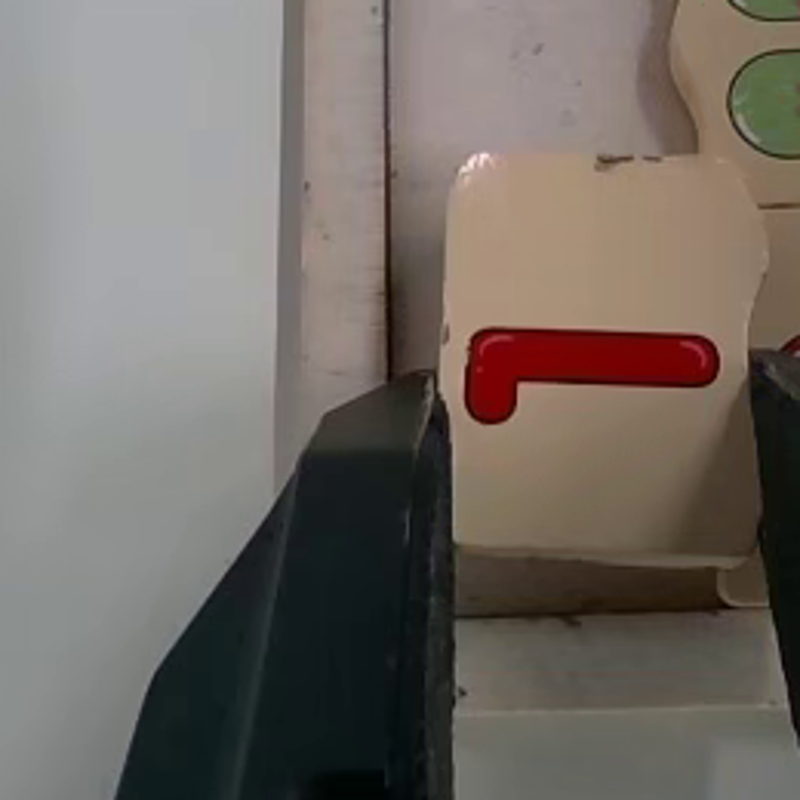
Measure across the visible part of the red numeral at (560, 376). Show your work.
Actual size: about 2.0 cm
Edges: (466, 376), (715, 376)
Size in pixels = 715 - 466 = 249 px
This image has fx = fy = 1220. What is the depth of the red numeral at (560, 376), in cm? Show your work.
Distance from the camera = focal length * actual size / size in pixels = 1220 * 2.0 / 249 = 9.8 cm
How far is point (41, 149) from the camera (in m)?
0.13
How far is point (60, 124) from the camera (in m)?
0.13
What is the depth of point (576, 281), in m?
0.10
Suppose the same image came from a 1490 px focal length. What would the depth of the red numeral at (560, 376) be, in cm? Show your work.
Distance from the camera = focal length * actual size / size in pixels = 1490 * 2.0 / 249 = 12.0 cm
